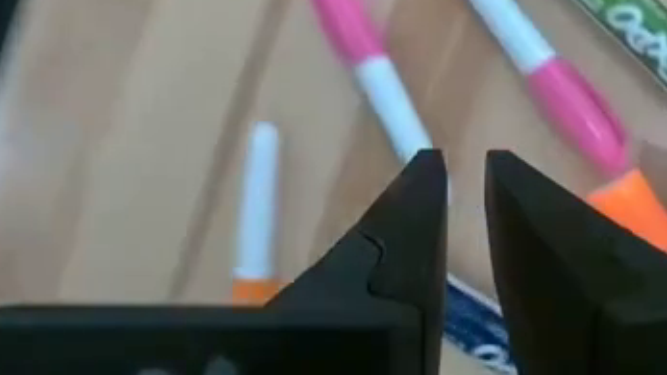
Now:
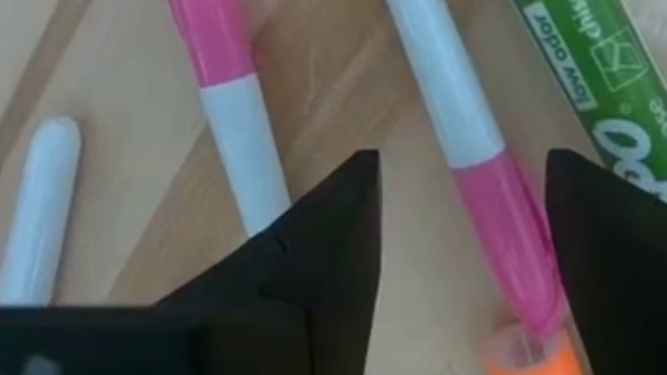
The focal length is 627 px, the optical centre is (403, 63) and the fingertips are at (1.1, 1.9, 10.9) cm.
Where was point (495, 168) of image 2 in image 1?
[552, 69]
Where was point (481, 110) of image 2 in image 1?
[534, 35]
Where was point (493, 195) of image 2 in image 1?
[554, 87]
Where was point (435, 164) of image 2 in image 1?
[513, 77]
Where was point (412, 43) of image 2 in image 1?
[481, 5]
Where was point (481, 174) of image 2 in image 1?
[543, 74]
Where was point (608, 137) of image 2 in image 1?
[616, 19]
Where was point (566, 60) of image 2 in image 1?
out of view
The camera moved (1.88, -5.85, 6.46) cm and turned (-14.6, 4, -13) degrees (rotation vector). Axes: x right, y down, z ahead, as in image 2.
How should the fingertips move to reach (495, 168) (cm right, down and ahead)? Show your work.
Same point in image 1: (552, 69)
Lens distortion: small
Without the rotation = (552, 69) rotated by (14.6, -4, 13) degrees = (523, -62)
Parallax in y = -62 − 168 = -230 px
Pixels from centre = -62 − 63 = -125 px
Depth = (focal length × move down − pixels from centre × move ahead) ÷ parallax = (627 × (-5.85) − (-125) × 6.46) ÷ (-230) = (-3667.95 − (-807.5)) ÷ (-230) = -2860.45 ÷ (-230) = 12.4 cm
Right of the camera = (x − centre x) × depth ÷ focal length = (495 − 403) × 12.4 ÷ 627 = 1.8 cm
Down from the camera = (y − centre y) × depth ÷ focal length = (168 − 63) × 12.4 ÷ 627 = 2.1 cm
Offset = (right, down, depth) − fingertips = (1.8, 2.1, 12.4) − (1.1, 1.9, 10.9) = (0.7, 0.2, 1.5) cm
Would closing now pinch that exact spot? maybe
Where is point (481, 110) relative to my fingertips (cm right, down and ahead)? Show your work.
Same point in image 1: (534, 35)
Lens distortion: small
Without the rotation = (534, 35) rotated by (14.6, -4, 13) degrees = (515, -101)
Parallax in y = -101 − 110 = -211 px
Pixels from centre = -101 − 63 = -164 px
Depth = (focal length × move down − pixels from centre × move ahead) ÷ parallax = (627 × (-5.85) − (-164) × 6.46) ÷ (-211) = (-3667.95 − (-1059.44)) ÷ (-211) = -2608.51 ÷ (-211) = 12.4 cm
Right of the camera = (x − centre x) × depth ÷ focal length = (481 − 403) × 12.4 ÷ 627 = 1.5 cm
Down from the camera = (y − centre y) × depth ÷ focal length = (110 − 63) × 12.4 ÷ 627 = 0.9 cm
Offset = (right, down, depth) − fingertips = (1.5, 0.9, 12.4) − (1.1, 1.9, 10.9) = (0.4, -1.0, 1.5) cm
Would closing now pinch that exact spot? no
